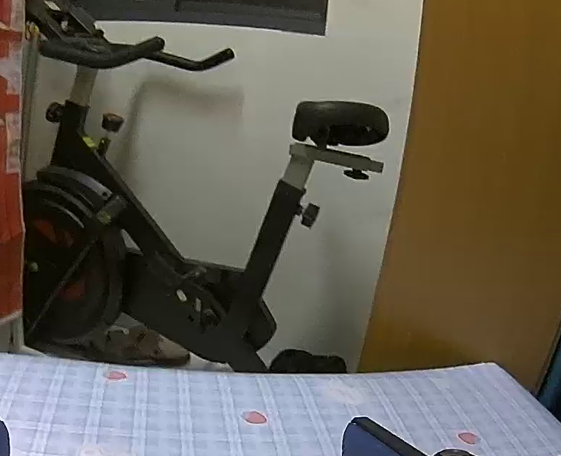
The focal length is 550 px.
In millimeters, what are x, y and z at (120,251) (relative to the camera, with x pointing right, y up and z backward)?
(-388, -54, -1286)

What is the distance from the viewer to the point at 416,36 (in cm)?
129.4

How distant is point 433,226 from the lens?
2.574ft

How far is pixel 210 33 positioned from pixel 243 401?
106.2cm

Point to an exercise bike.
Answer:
[183,254]

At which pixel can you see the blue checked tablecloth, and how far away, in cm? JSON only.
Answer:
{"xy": [183, 421], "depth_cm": 54.2}

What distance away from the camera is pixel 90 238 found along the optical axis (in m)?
1.247

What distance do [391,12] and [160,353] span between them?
1091mm

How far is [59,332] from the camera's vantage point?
4.491 feet

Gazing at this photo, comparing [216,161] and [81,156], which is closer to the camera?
[81,156]

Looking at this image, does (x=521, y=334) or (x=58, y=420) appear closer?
(x=58, y=420)

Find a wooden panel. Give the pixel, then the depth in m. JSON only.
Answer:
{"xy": [497, 94], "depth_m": 0.715}

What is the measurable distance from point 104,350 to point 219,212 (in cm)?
49.8

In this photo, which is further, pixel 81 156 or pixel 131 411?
pixel 81 156

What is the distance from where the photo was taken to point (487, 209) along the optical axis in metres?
0.757

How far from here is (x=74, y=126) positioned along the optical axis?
4.015 feet

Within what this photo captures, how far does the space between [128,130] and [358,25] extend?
692mm

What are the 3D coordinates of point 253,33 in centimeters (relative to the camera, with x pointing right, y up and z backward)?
(-5.4, 50.5, -135.0)

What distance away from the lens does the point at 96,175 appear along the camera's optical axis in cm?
124.9

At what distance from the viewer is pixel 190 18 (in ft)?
4.675
